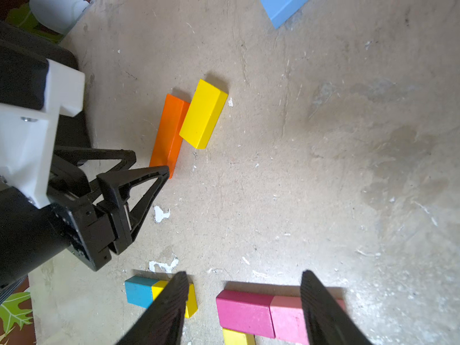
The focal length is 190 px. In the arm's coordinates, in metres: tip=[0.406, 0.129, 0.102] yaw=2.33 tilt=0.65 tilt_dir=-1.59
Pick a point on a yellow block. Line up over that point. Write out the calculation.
Yellow block: at (210, 98)
Going straight down, the gripper lands at: (291, 230)
Error right in the image ≈ -0.078 m
Error up in the image ≈ 0.115 m
Image right, in the arm's axes = (cos(yaw), sin(yaw)) = (cos(2.33), sin(2.33)) = (-0.688, 0.725)
Image up, in the arm's axes = (-sin(yaw), cos(yaw)) = (-0.725, -0.688)
Move = error right × image right + error up × image up = -0.078 × (-0.688, 0.725) + 0.115 × (-0.725, -0.688) = (-0.030, -0.136) m
Goal = tip + move = (0.406, 0.129) + (-0.030, -0.136) = (0.376, -0.007) m
Length of the move = √((-0.030)² + (-0.136)²) = 0.139 m
Lined up before moving (within 0.02 m)? 0.139 ≥ 0.02, so no
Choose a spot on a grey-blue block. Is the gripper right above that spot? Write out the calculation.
Grey-blue block: at (139, 285)
Going straight down, the gripper lands at: (291, 230)
Error right in the image ≈ -0.201 m
Error up in the image ≈ -0.097 m
Image right, in the arm's axes = (cos(yaw), sin(yaw)) = (cos(2.33), sin(2.33)) = (-0.688, 0.725)
Image up, in the arm's axes = (-sin(yaw), cos(yaw)) = (-0.725, -0.688)
Move = error right × image right + error up × image up = -0.201 × (-0.688, 0.725) + (-0.097) × (-0.725, -0.688) = (0.209, -0.079) m
Goal = tip + move = (0.406, 0.129) + (0.209, -0.079) = (0.615, 0.050) m
Length of the move = √(0.209² + (-0.079)²) = 0.223 m
Lined up (within 0.02 m)? 0.223 ≥ 0.02, so no
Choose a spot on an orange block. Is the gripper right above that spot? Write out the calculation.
Orange block: at (175, 109)
Going straight down, the gripper lands at: (291, 230)
Error right in the image ≈ -0.126 m
Error up in the image ≈ 0.111 m
Image right, in the arm's axes = (cos(yaw), sin(yaw)) = (cos(2.33), sin(2.33)) = (-0.688, 0.725)
Image up, in the arm's axes = (-sin(yaw), cos(yaw)) = (-0.725, -0.688)
Move = error right × image right + error up × image up = -0.126 × (-0.688, 0.725) + 0.111 × (-0.725, -0.688) = (0.006, -0.168) m
Goal = tip + move = (0.406, 0.129) + (0.006, -0.168) = (0.412, -0.039) m
Length of the move = √(0.006² + (-0.168)²) = 0.168 m
Lined up (within 0.02 m)? 0.168 ≥ 0.02, so no
